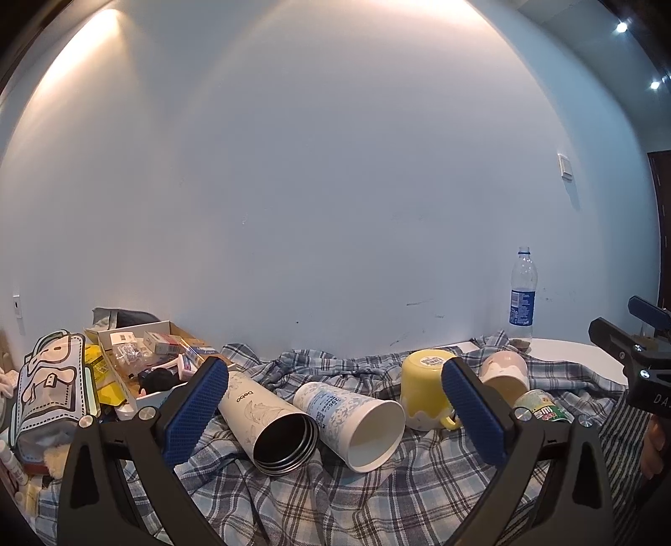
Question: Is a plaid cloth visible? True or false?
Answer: True.

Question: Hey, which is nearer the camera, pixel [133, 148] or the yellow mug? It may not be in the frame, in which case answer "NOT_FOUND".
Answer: The yellow mug.

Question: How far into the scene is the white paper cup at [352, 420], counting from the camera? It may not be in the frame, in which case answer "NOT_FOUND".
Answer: 22.8cm.

